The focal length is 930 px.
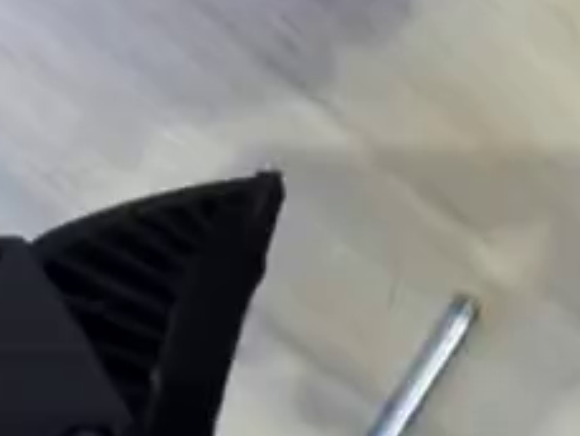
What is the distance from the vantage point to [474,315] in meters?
0.428

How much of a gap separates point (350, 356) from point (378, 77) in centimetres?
12.6

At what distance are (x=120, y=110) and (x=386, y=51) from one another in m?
0.116

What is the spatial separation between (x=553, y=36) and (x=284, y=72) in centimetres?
12.6

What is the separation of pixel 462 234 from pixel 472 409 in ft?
0.267

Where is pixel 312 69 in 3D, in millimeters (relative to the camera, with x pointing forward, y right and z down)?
(414, 10, -66)

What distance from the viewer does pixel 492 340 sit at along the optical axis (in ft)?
1.414

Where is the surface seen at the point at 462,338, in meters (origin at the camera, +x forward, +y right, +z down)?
(0.426, 0.079, 0.055)

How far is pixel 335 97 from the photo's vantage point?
41.6 centimetres

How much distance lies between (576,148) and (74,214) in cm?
22.4

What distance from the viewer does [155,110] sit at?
41.3cm

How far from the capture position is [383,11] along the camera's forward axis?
0.412 m

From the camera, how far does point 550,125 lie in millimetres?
421

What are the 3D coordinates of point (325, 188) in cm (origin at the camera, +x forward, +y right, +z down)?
(42.0, 1.6, -1.3)

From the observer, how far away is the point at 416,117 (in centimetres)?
41.8

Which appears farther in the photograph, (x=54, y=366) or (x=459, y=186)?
(x=459, y=186)

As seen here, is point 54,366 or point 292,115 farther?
point 292,115

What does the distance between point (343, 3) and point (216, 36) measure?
0.186 ft

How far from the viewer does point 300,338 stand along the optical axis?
1.400ft

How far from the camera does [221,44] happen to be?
41.1 centimetres
